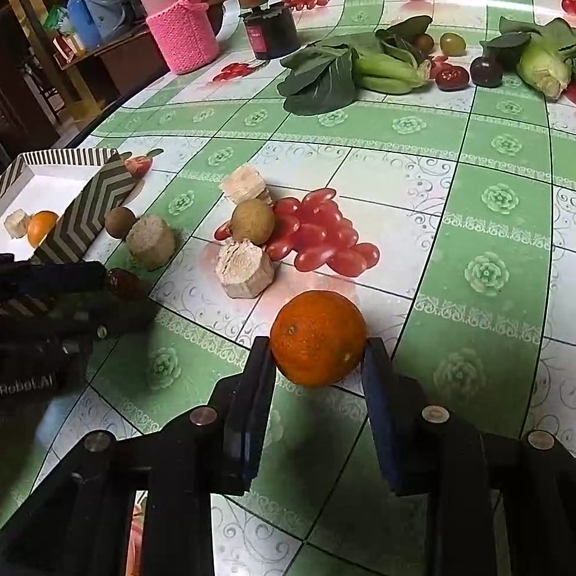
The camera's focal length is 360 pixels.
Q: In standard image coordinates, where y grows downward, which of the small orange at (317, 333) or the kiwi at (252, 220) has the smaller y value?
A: the kiwi
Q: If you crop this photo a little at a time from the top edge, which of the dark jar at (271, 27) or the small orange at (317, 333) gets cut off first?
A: the dark jar
